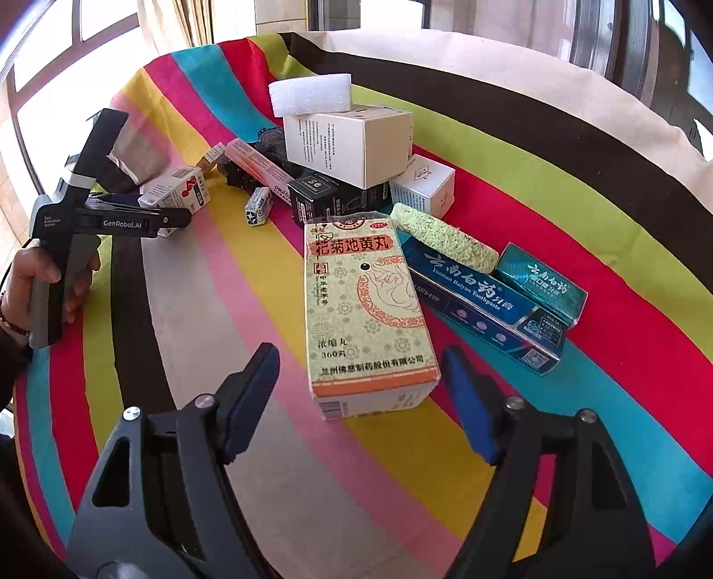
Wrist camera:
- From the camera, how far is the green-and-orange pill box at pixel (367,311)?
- 0.108 m from the camera.
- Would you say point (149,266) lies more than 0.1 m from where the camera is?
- yes
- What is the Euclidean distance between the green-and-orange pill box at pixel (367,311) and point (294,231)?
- 0.134 m or so.
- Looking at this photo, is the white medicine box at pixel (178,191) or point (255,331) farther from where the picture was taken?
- the white medicine box at pixel (178,191)
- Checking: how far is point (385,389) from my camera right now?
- 0.090 m.
